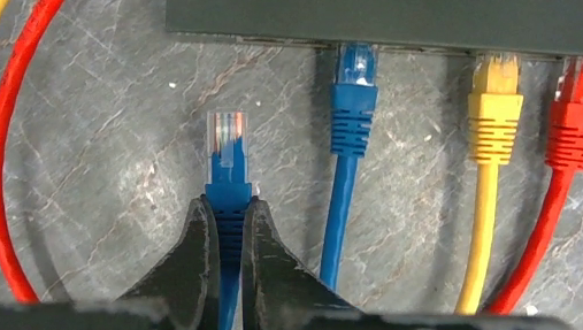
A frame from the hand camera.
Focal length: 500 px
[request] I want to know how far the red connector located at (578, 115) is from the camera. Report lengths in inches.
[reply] 6.4 in.
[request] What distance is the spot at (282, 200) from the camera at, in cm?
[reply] 17.2 cm.
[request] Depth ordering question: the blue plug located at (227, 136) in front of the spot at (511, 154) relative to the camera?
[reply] Yes.
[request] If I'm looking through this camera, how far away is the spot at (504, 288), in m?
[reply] 0.181 m.
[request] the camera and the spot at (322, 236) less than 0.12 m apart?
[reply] No.
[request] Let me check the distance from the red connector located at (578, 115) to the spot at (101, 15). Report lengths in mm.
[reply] 154 mm.
